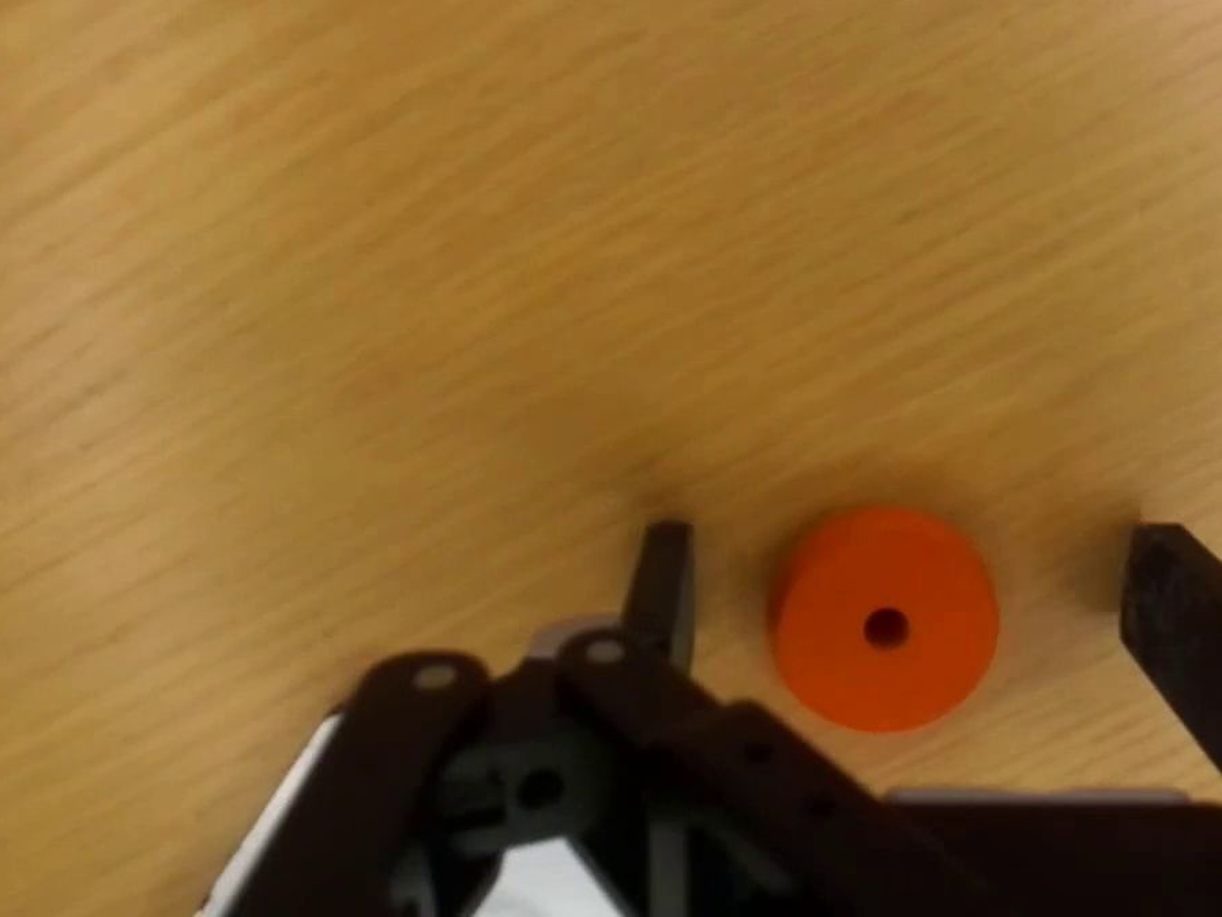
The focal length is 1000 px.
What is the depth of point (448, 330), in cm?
14.9
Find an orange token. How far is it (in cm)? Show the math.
Position in the image: (886, 605)
Edges: (770, 619), (997, 619)
Size in the image = 997 - 770 = 227 px
Real size ≈ 3.6 cm
Distance from the camera = focal length × real size / size in the image = 1000 × 3.6 / 227 = 15.9 cm
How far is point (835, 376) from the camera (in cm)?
15.4
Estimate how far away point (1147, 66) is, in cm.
14.6
